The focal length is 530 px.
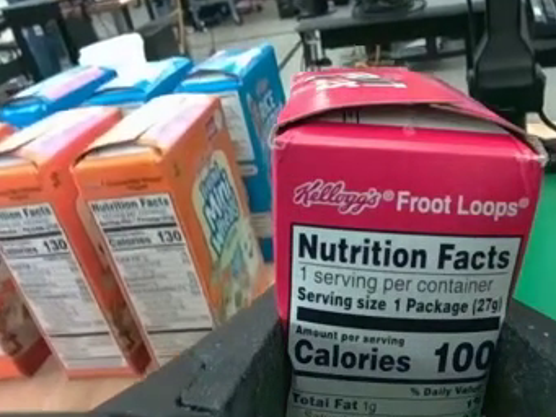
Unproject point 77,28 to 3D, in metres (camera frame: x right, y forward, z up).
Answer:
(-1.676, 4.650, 1.521)

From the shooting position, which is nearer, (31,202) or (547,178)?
(31,202)

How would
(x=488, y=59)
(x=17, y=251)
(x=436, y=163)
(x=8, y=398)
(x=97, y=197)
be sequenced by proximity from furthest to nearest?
1. (x=488, y=59)
2. (x=8, y=398)
3. (x=17, y=251)
4. (x=97, y=197)
5. (x=436, y=163)

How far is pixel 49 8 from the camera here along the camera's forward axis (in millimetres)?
3972

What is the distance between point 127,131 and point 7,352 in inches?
5.80

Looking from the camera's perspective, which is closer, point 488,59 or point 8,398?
point 8,398

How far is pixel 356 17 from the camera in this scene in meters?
1.08

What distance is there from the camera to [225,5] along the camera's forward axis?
5506mm

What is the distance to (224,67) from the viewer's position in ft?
1.00

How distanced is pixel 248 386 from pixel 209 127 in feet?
0.64

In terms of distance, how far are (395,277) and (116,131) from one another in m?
0.18

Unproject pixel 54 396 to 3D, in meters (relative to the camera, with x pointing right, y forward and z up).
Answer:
(-0.114, 0.282, -0.097)

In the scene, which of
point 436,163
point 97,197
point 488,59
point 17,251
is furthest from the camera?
point 488,59

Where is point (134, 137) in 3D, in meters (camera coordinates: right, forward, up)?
(-0.057, 0.220, 0.029)

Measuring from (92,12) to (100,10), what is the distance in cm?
8.6

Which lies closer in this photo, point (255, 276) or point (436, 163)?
point (436, 163)

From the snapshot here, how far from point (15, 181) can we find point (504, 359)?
8.26 inches

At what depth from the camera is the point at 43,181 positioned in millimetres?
228

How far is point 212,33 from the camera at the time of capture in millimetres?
5397

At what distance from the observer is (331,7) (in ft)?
3.87

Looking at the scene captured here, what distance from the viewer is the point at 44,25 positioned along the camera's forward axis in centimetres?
433.6

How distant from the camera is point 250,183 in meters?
0.31

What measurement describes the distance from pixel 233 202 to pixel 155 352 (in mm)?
84
